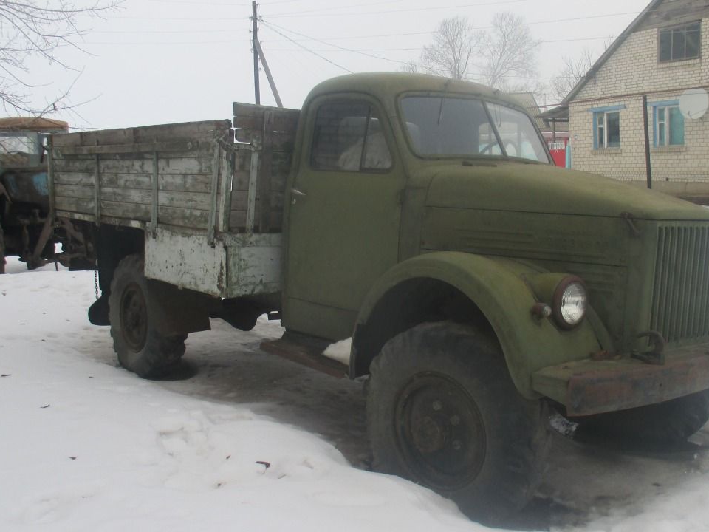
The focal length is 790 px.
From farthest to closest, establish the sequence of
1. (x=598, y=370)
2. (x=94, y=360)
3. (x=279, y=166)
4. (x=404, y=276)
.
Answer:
(x=94, y=360) > (x=279, y=166) > (x=404, y=276) > (x=598, y=370)

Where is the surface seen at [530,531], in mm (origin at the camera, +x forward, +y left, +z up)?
(3552, -800, -1207)

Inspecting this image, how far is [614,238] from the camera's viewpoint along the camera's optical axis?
11.7 feet

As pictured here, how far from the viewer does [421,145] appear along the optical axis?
4486mm

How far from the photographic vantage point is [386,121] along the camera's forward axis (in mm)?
4532

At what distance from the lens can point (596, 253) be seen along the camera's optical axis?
363 cm

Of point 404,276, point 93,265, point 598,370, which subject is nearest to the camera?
point 598,370

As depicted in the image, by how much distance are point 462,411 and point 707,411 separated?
5.54ft

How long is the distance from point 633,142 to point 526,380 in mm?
22948

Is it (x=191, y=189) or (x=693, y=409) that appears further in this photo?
(x=191, y=189)

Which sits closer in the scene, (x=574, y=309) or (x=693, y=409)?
(x=574, y=309)

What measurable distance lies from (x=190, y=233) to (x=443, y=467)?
2.55 meters

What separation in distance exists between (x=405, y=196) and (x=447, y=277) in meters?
0.81

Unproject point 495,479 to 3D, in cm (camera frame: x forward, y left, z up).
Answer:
(346, -62, -94)

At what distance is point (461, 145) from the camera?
15.1 ft

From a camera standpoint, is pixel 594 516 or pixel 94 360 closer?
pixel 594 516

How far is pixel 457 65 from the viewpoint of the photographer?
57056mm

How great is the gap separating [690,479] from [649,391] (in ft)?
3.54

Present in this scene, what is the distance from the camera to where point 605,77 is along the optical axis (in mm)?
25225

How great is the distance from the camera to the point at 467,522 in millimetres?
3362

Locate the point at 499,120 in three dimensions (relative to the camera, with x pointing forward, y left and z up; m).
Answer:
(4.90, -0.91, 0.91)

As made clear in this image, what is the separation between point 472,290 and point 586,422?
1921 millimetres

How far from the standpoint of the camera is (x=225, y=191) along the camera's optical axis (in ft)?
16.4
